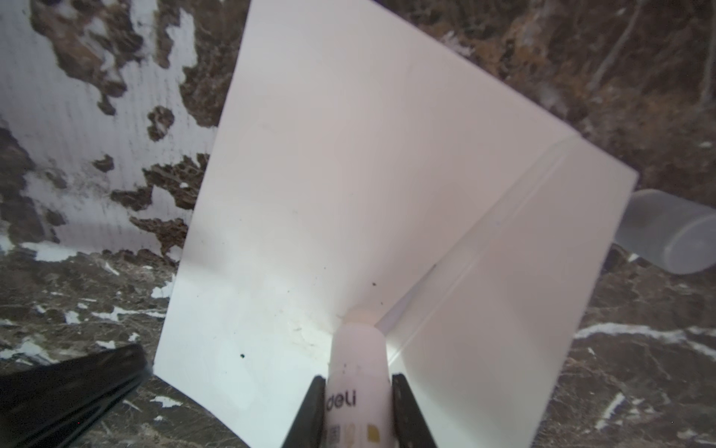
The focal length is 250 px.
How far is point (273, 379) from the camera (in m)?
0.153
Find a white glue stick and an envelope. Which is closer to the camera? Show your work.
White glue stick: at (359, 392), depth ≈ 7.9 cm
Envelope: at (386, 165), depth ≈ 10.4 cm
Depths: 7.9 < 10.4
Answer: white glue stick
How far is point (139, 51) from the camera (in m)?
0.090
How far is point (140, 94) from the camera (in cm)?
9.6
